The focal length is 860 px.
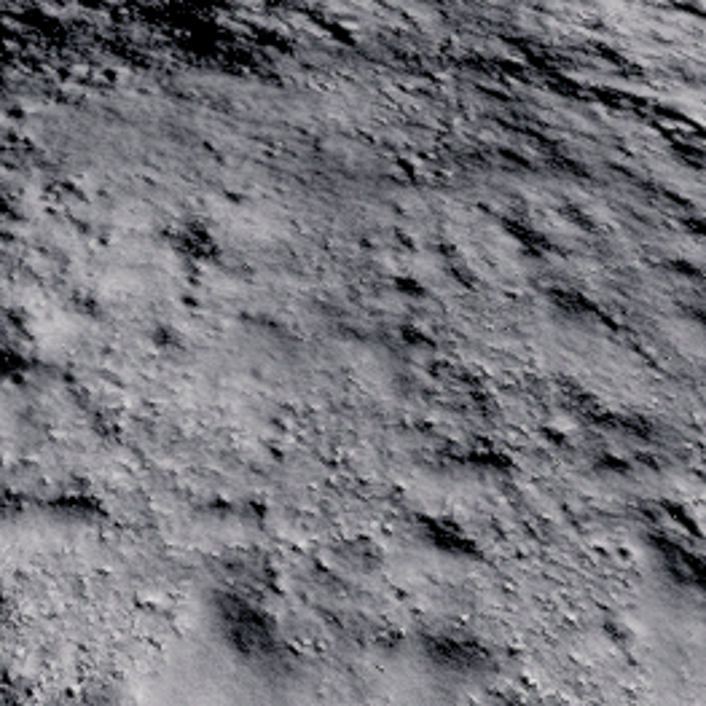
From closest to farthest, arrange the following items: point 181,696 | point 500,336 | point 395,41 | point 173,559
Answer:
point 181,696
point 173,559
point 500,336
point 395,41

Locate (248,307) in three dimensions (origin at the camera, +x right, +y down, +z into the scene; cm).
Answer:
(-132, -69, 1208)

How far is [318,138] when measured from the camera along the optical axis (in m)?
15.8

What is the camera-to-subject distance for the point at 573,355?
1094cm

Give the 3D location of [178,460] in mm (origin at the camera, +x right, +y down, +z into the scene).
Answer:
(-1730, 1007, 10094)

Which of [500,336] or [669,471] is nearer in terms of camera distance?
[669,471]

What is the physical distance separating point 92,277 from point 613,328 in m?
7.15

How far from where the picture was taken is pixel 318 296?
1217 cm

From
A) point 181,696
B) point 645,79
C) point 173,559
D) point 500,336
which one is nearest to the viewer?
point 181,696

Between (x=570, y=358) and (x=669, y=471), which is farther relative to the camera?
(x=570, y=358)

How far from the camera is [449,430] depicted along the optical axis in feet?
33.2

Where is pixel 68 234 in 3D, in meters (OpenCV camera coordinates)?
(-4.08, -1.87, 13.67)

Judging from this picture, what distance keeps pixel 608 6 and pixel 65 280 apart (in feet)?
50.0

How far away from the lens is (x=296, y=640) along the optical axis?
843 centimetres

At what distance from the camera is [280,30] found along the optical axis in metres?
20.0

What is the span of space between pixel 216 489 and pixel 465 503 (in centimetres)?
255

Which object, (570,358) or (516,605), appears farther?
(570,358)

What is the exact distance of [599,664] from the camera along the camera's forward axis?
26.2ft

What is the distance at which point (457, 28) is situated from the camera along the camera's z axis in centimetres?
1972

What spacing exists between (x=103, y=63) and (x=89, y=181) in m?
5.36

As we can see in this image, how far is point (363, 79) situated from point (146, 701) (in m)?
12.8

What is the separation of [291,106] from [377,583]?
35.2 ft

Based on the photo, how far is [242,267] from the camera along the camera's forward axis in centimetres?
1281
